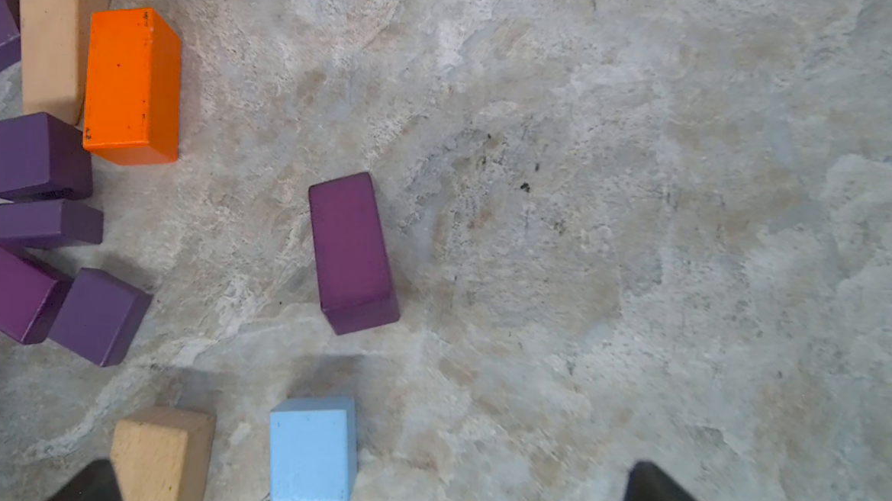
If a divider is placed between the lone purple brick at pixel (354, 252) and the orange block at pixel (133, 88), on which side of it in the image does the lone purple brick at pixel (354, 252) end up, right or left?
Right
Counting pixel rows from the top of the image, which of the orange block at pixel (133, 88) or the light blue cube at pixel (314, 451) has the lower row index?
The orange block
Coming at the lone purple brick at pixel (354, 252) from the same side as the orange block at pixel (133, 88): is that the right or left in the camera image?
Left
